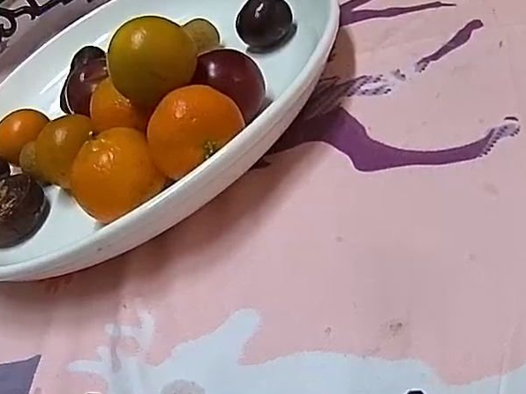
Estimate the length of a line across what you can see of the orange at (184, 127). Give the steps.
Real span ≈ 3.7 cm
Opposite edges: (151, 155), (226, 95)
Apparent span = √((226 − 151)² + (155 − 95)²) = 96 px
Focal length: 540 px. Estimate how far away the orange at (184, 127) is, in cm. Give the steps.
Depth = focal length × real span / apparent span = 540 × 3.7 / 96 = 20.8 cm
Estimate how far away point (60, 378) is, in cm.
20.4
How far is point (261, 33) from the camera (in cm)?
26.6
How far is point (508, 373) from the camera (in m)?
0.139
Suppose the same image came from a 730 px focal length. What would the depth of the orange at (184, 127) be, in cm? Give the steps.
Depth = focal length × real span / apparent span = 730 × 3.7 / 96 = 28.1 cm
